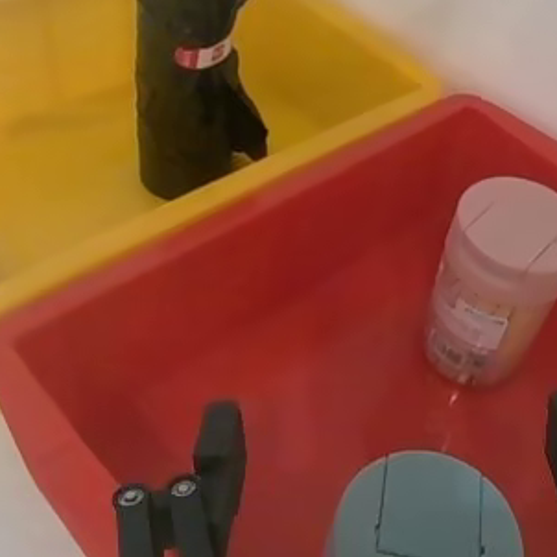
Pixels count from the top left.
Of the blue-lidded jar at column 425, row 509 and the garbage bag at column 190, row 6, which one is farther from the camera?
The garbage bag
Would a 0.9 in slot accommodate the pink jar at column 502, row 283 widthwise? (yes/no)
No
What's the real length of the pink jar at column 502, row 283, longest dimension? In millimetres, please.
Around 87 mm
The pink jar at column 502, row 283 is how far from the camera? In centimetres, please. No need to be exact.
Around 26 cm
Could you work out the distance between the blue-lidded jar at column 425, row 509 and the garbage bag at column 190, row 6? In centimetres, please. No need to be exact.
Around 20 cm
